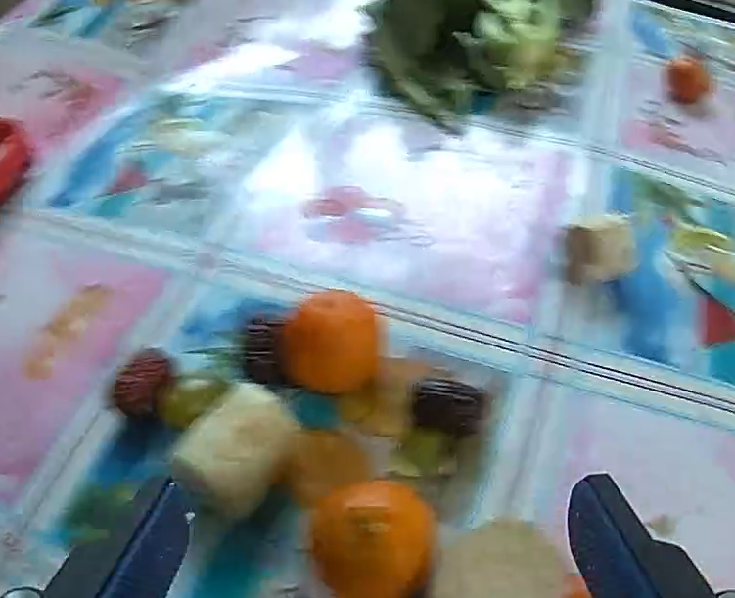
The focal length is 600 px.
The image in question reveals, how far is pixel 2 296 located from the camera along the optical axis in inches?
10.00

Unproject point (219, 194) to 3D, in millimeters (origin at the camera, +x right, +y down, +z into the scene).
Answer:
(-73, -52, 289)

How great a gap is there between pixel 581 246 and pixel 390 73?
7.15 inches

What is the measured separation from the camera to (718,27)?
0.434 m

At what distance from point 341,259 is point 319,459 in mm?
92

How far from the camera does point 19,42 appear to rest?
389 mm

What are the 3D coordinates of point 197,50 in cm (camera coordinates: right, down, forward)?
(-12.2, -18.0, 39.6)

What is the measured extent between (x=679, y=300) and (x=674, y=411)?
5.6cm

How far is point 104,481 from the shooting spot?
0.189 m

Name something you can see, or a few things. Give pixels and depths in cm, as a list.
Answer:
- round pale slice (498, 590): 13.4 cm

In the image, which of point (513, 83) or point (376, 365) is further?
point (513, 83)

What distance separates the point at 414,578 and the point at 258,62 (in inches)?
13.67

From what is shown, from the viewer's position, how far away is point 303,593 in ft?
0.533

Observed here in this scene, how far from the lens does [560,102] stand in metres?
0.336

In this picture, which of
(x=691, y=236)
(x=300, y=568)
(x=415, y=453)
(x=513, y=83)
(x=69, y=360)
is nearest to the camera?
(x=300, y=568)

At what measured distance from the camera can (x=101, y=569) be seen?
80mm

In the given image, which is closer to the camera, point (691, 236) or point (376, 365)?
point (376, 365)

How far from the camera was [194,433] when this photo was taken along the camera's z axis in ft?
0.566
